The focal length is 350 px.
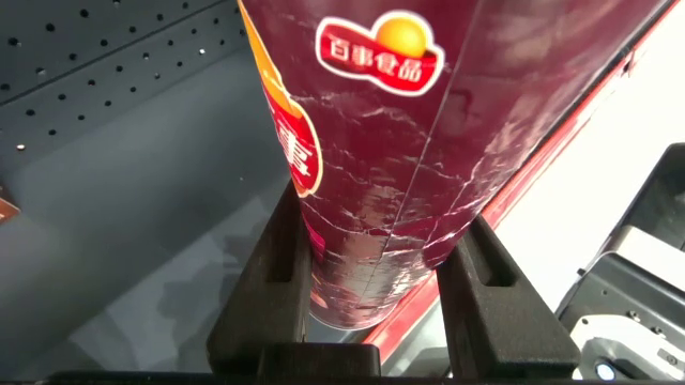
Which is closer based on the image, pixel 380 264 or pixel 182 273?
pixel 380 264

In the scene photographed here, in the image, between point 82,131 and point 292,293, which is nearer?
point 292,293

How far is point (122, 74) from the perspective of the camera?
0.31 metres

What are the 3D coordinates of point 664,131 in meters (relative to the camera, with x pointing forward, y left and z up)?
(0.555, -0.508, 0.098)

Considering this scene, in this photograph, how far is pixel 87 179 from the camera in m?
0.30

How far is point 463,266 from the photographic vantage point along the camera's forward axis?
0.08 meters

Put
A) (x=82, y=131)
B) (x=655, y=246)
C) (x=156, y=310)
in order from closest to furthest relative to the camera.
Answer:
(x=156, y=310)
(x=82, y=131)
(x=655, y=246)

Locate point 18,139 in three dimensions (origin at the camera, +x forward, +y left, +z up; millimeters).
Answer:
(285, 259, 43)

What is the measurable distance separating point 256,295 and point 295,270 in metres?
0.01

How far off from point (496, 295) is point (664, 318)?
1.532 ft

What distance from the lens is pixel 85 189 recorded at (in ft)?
0.96

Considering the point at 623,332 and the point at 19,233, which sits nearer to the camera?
the point at 19,233

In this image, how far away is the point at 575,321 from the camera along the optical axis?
419mm

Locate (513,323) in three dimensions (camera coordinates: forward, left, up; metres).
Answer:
(0.068, -0.033, -0.025)

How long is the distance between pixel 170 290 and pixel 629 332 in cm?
47.1

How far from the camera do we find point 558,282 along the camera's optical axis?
0.44 meters

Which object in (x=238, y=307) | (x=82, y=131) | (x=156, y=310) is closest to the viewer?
(x=238, y=307)

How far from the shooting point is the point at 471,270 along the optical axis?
80 mm

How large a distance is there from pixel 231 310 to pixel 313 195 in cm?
2.8

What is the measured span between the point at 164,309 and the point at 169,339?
2.2 cm

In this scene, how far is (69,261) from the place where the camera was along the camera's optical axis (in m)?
0.26

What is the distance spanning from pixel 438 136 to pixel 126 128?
0.35m

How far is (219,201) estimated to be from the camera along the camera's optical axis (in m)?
0.30
